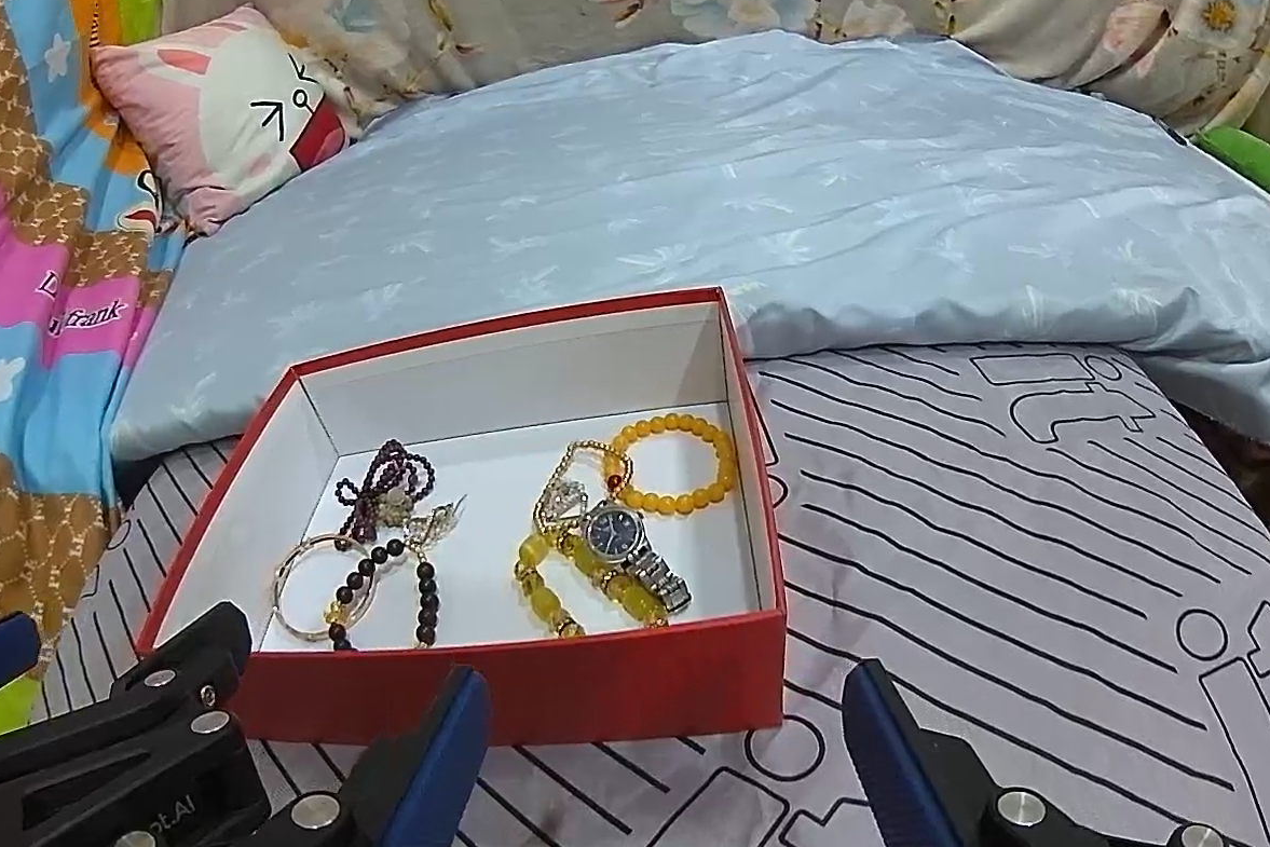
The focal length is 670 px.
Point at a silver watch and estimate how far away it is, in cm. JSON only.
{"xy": [616, 537], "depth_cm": 26.1}
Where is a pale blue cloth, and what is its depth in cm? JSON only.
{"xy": [874, 191], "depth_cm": 44.6}
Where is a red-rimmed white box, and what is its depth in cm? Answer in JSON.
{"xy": [490, 401], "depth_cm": 33.2}
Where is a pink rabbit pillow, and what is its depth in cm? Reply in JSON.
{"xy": [227, 109], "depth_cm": 63.3}
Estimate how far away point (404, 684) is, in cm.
18.5
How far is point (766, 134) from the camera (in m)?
0.580
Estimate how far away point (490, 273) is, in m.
0.410
